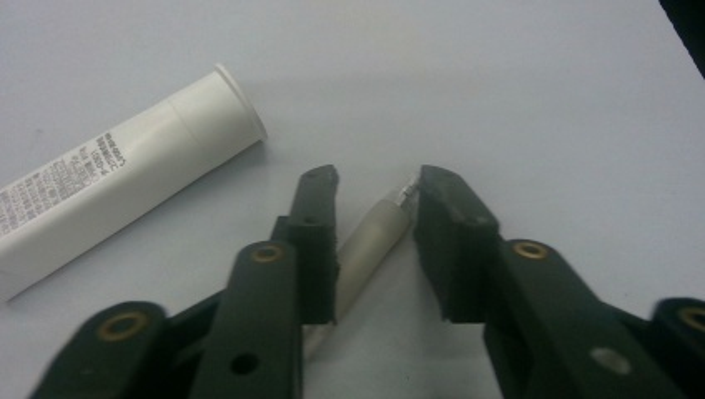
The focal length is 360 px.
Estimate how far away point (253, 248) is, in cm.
7.2
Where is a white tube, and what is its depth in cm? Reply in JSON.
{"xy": [82, 197], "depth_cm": 9.2}
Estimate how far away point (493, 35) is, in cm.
14.3
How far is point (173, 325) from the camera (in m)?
0.063
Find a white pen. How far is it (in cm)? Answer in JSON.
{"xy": [383, 226], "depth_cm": 10.2}
